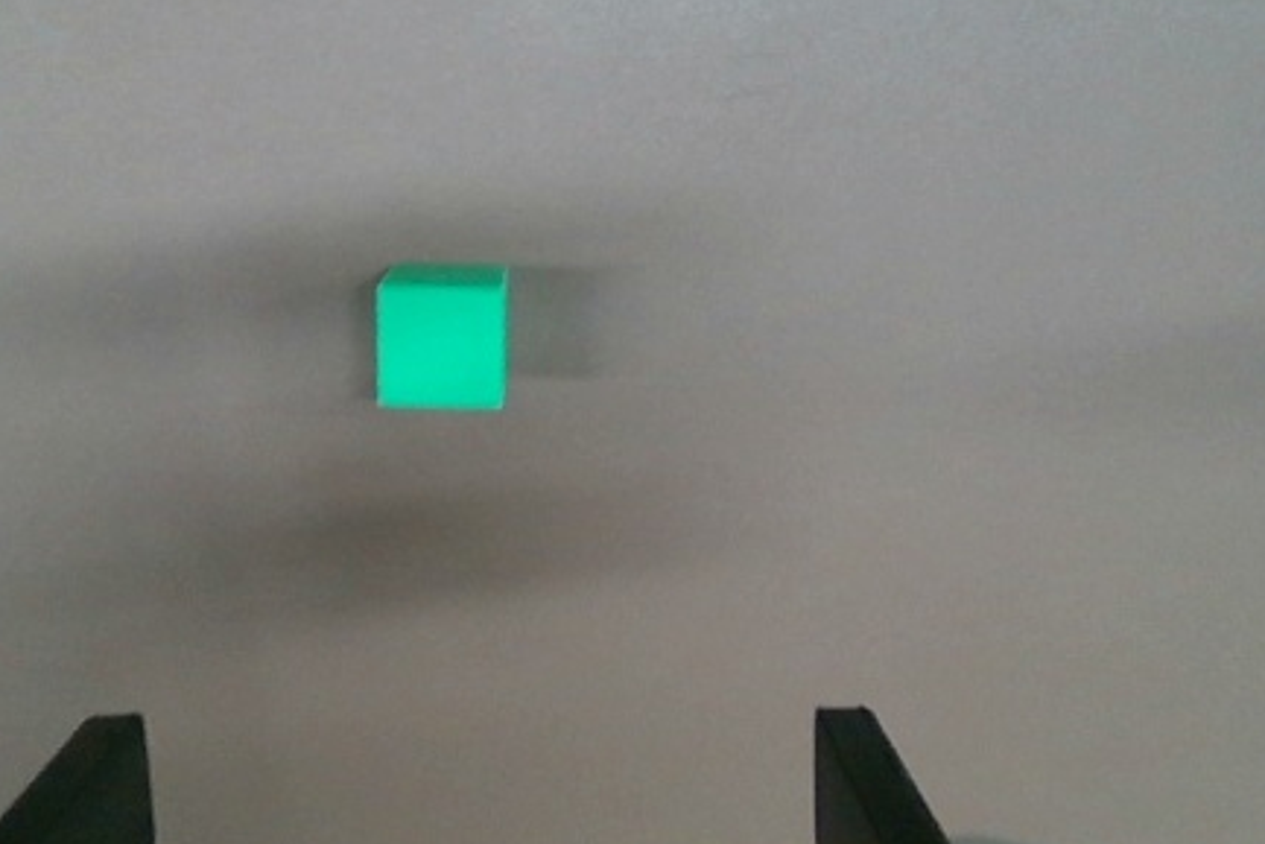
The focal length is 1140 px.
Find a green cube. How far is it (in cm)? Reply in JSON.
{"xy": [439, 313], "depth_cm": 31.0}
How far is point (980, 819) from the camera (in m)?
0.379
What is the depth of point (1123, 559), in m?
0.359
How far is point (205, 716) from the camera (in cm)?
37.0
